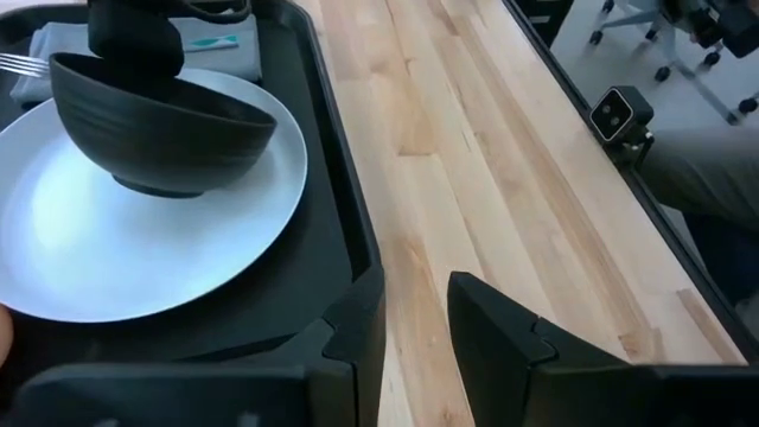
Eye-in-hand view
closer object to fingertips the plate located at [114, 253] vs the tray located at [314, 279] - the tray
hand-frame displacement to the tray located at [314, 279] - left by 64 mm, down by 95 mm, forward by 172 mm
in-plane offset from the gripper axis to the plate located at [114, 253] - left by 219 mm, down by 73 mm
